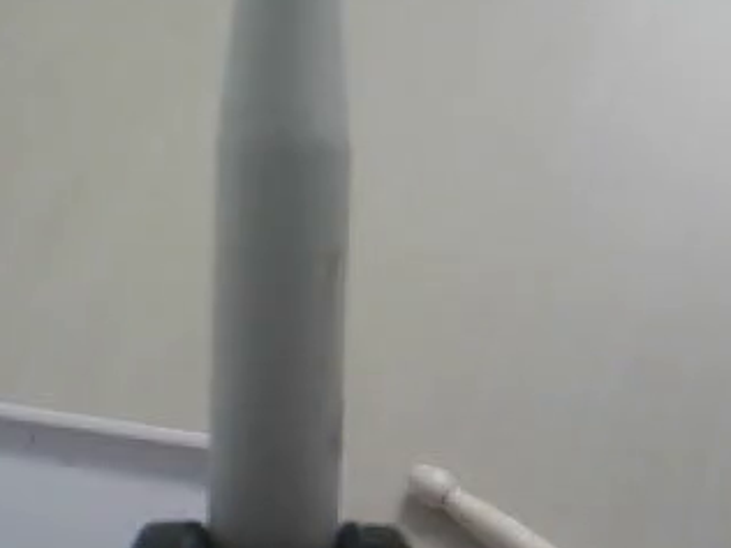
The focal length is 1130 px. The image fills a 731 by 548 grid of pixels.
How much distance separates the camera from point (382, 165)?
0.52 metres

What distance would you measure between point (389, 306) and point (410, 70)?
0.13 m

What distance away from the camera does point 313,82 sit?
0.368 ft

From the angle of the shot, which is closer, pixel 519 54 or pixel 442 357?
pixel 442 357

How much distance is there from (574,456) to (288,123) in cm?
35.1

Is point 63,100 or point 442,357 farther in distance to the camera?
point 63,100

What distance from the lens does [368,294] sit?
0.49m

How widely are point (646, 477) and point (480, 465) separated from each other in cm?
6.1

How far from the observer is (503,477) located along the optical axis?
0.44 meters

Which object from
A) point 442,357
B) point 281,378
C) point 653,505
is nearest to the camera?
point 281,378

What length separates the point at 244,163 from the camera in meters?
0.11

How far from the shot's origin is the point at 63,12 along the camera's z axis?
593 mm

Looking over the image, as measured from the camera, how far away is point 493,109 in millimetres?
528

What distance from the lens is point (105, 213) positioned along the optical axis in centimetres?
52.4

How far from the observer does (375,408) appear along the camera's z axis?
18.08 inches

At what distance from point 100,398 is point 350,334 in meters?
0.11

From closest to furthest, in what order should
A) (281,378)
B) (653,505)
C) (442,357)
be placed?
(281,378) → (653,505) → (442,357)

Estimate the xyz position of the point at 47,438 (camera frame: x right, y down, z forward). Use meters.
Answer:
(-0.132, 0.068, 0.465)

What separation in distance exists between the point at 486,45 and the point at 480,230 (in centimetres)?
10.3

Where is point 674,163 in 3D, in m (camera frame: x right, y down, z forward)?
(0.131, -0.047, 0.502)

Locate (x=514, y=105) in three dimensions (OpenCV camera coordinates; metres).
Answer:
(0.067, -0.076, 0.528)

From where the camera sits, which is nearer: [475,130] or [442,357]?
[442,357]
